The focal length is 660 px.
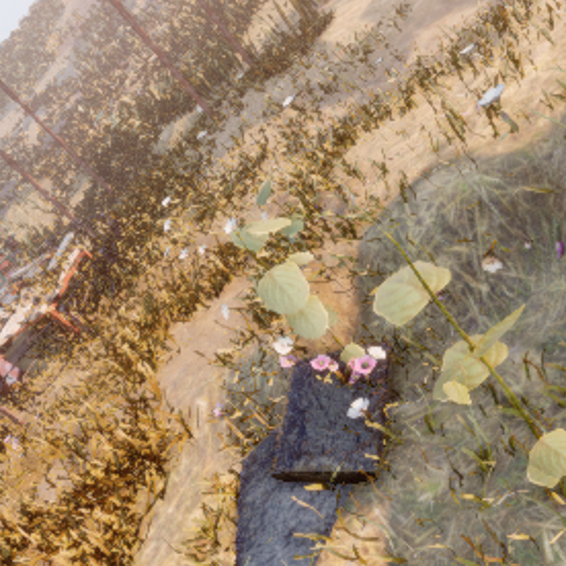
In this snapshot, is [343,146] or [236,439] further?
[343,146]

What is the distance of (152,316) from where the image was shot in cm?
1010

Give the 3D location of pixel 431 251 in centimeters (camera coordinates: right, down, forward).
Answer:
(135, -28, 573)

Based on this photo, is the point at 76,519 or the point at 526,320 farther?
the point at 76,519

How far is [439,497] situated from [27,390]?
9579mm

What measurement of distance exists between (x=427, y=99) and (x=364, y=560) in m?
5.45

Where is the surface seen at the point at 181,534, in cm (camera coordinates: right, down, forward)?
(-90, 238, 638)

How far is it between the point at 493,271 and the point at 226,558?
10.8 ft

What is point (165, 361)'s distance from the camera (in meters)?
9.13

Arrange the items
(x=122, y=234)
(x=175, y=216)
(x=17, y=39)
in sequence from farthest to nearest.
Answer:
(x=17, y=39)
(x=122, y=234)
(x=175, y=216)

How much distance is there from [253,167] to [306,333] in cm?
827

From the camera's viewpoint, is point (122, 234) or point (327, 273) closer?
point (327, 273)

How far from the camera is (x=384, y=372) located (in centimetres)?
553

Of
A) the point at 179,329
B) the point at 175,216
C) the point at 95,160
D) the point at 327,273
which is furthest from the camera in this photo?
the point at 95,160

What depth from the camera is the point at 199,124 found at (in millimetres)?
18100

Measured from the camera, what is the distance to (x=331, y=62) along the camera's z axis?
47.8ft

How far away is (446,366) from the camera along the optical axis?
123 inches

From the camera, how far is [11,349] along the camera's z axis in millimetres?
16050

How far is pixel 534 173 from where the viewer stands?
5015 mm

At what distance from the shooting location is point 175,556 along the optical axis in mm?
6156

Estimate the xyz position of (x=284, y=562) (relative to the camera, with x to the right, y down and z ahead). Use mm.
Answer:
(31, 2023, 4724)

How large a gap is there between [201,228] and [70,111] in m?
32.4

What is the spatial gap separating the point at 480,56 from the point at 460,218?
2895mm
